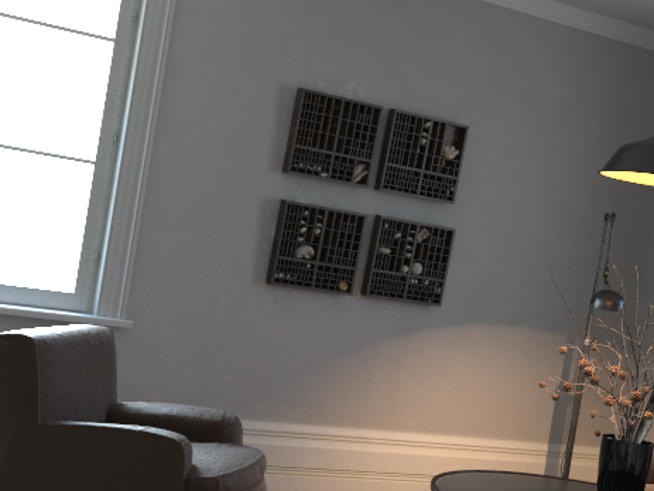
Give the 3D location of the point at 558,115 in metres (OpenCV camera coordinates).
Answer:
(1.27, -0.71, 6.91)

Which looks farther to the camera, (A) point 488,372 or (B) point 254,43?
(A) point 488,372

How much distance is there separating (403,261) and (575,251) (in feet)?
3.95

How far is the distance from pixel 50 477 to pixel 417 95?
9.97ft

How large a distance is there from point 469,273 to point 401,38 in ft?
4.26

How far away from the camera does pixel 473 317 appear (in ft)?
22.1

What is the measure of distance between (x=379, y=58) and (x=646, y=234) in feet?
6.81

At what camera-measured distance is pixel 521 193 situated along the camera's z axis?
269 inches

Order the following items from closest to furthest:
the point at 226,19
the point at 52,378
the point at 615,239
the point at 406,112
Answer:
the point at 52,378 < the point at 226,19 < the point at 406,112 < the point at 615,239

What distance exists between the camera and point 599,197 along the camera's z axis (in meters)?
7.11

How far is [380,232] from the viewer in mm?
6334

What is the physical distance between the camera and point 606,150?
7109 millimetres

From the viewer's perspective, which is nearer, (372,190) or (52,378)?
(52,378)

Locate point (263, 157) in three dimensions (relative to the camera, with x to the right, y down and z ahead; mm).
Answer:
(-306, -421, 6021)

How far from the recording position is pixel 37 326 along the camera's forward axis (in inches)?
218

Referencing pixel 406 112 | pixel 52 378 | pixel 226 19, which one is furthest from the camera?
pixel 406 112

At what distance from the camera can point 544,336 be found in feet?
23.0

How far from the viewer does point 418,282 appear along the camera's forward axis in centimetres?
650

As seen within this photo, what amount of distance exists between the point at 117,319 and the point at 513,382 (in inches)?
93.4

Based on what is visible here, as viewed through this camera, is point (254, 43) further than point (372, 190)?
No

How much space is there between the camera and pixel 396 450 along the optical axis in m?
6.52

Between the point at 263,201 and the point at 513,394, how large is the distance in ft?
6.22

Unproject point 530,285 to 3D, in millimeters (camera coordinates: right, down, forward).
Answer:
(1117, 218, 6915)
